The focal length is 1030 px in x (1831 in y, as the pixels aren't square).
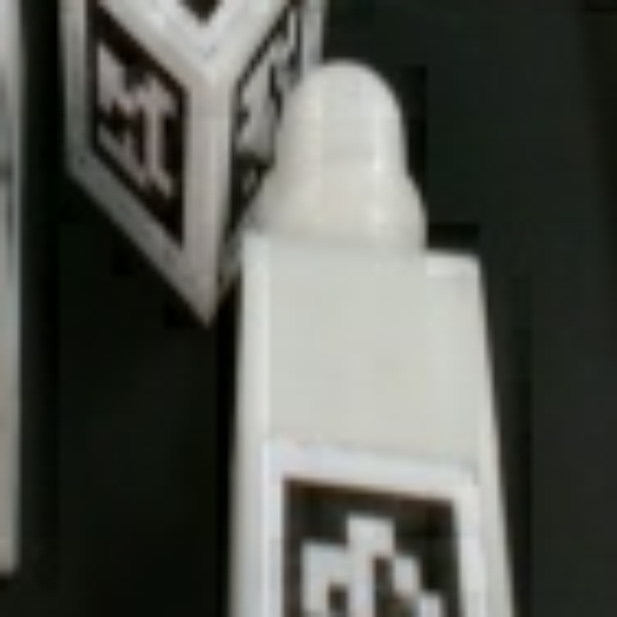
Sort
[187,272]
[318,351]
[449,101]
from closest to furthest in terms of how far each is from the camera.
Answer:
[318,351] → [187,272] → [449,101]

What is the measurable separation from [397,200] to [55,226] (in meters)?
0.059

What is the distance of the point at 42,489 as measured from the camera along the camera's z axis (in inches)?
5.89

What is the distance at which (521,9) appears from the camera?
20.1cm

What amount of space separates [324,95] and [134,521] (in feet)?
0.145

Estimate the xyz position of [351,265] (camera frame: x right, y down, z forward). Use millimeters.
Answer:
(5, -3, 131)

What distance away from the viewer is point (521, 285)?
17.5 cm

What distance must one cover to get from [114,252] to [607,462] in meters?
0.079

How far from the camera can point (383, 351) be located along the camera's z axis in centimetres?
12.7

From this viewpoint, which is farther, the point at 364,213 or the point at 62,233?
the point at 62,233

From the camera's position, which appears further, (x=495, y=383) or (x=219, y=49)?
(x=495, y=383)

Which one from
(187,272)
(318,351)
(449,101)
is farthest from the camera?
(449,101)

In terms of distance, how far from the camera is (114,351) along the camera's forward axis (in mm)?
160

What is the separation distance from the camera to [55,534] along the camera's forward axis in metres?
0.147

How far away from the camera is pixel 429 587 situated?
11.6 centimetres

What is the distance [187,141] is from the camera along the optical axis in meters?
0.150

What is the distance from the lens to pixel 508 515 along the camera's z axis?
0.516 ft

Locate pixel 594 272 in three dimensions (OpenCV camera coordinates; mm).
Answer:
(47, -4, 178)

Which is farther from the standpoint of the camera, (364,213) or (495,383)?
(495,383)

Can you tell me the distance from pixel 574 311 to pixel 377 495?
66 millimetres

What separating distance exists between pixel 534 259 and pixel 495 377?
1.7cm

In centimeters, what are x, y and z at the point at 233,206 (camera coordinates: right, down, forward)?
(-1.2, -0.9, 15.8)
